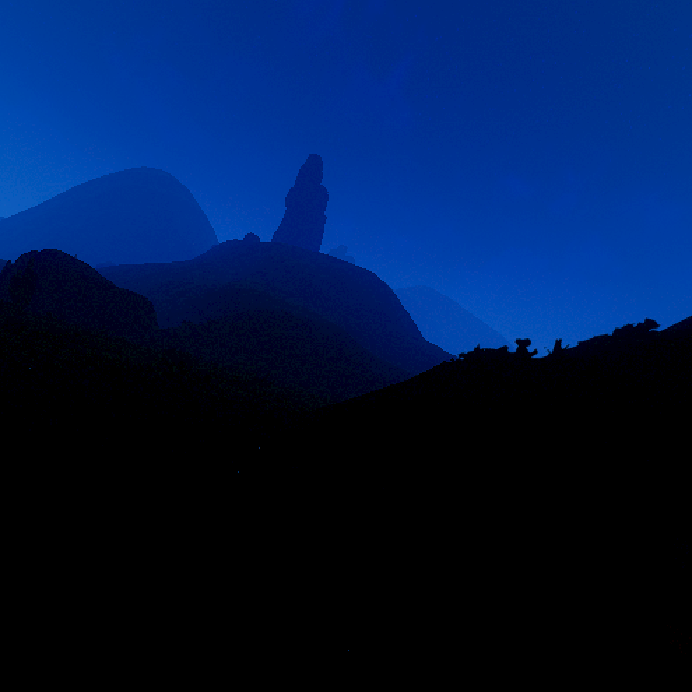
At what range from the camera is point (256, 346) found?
3736cm

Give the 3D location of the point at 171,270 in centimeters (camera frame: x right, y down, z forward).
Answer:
(-2966, -1284, 7414)

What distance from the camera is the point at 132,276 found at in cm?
7250

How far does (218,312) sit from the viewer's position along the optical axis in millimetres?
45178

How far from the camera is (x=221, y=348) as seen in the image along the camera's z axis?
3441 centimetres

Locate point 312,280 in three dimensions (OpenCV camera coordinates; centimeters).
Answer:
(-549, -1072, 7284)

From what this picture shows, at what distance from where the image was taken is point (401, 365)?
63958 mm

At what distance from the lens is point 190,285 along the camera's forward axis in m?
60.8

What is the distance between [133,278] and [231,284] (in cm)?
2228

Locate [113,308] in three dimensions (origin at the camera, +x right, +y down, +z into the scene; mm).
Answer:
(-17393, -2836, 32415)

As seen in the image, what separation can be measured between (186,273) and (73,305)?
136 feet

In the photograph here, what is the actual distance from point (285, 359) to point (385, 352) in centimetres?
2959

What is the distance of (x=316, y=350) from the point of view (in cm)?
4200

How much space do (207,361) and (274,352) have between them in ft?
33.7

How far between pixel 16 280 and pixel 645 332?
2739cm

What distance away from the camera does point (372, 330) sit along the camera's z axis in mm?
68366

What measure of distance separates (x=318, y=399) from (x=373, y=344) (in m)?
41.7

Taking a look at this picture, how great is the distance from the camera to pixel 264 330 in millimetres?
39828
